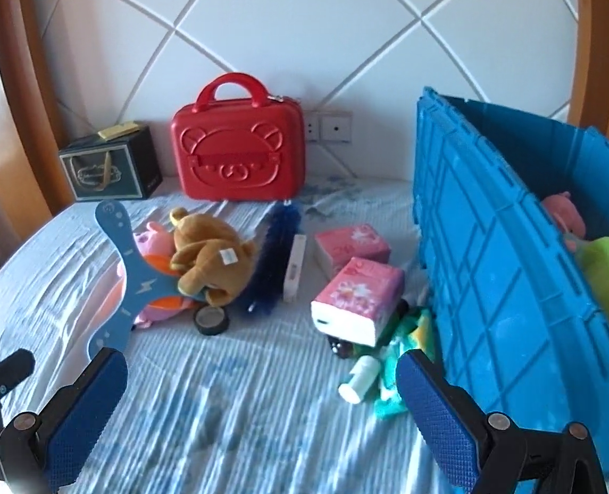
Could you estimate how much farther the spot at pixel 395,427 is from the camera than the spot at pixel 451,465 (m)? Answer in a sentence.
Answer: The spot at pixel 395,427 sits 0.280 m further back.
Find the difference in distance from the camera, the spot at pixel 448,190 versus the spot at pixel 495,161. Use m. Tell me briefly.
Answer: 0.100 m, approximately.
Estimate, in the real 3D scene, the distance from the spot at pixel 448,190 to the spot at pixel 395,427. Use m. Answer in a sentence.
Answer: That's roughly 0.287 m.
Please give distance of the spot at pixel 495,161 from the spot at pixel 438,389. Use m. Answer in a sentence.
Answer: My estimate is 0.236 m.
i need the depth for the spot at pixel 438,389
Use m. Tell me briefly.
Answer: Close to 0.086 m.
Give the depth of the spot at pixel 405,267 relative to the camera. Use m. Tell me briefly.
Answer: Depth: 0.570 m.
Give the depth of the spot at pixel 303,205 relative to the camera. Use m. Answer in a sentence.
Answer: I'd say 0.729 m.
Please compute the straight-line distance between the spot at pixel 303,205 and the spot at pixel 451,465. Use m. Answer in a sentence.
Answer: That's roughly 0.678 m.
